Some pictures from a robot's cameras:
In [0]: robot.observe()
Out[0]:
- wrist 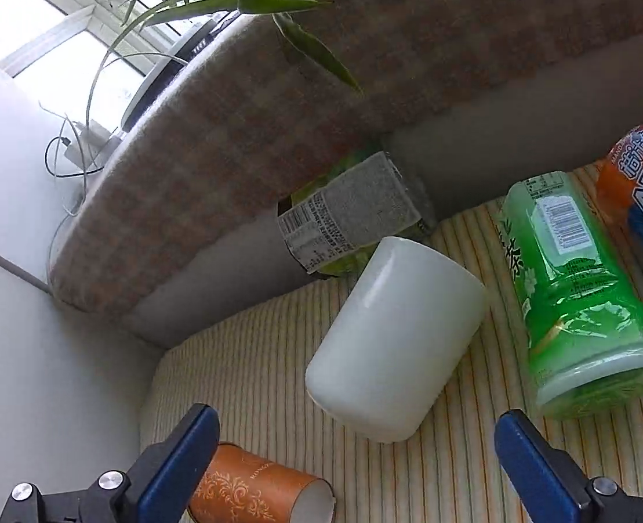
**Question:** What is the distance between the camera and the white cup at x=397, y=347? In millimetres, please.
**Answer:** 160

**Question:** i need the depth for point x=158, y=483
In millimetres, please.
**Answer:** 65

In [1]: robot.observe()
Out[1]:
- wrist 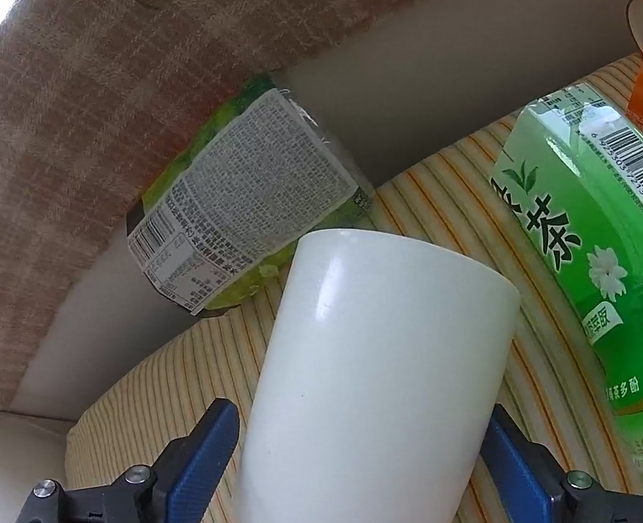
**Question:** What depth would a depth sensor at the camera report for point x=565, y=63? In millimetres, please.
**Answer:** 160

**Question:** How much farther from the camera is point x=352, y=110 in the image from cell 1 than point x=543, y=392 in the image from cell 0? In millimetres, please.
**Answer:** 63

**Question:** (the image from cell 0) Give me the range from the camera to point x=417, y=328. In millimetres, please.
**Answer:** 161

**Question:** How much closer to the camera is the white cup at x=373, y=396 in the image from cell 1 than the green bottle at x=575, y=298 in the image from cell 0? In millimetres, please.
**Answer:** 47

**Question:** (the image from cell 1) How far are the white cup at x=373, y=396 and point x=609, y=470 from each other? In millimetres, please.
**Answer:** 102

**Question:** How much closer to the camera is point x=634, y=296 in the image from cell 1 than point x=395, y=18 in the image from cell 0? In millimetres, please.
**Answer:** 123

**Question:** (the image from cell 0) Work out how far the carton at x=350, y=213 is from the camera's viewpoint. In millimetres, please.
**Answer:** 238

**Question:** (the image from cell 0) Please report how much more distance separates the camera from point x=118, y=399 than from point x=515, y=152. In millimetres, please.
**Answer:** 187

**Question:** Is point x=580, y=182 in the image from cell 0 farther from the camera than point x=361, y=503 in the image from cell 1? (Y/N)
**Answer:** Y

